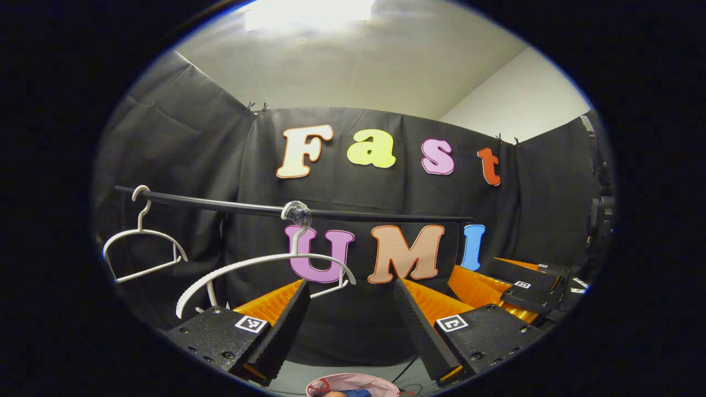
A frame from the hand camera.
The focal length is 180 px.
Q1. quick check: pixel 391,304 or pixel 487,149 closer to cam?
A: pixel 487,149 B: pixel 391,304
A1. B

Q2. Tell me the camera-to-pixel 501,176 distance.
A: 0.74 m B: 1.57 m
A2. A

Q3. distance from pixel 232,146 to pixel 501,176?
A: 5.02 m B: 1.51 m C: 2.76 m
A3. B

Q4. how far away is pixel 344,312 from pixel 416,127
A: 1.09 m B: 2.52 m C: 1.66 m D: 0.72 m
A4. A

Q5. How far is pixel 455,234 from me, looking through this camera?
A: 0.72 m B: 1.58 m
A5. A

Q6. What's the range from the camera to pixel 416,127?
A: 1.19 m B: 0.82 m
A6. B

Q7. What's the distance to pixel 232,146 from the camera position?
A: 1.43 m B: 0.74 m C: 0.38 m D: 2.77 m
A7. B

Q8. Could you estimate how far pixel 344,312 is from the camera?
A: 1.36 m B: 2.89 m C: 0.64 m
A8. C

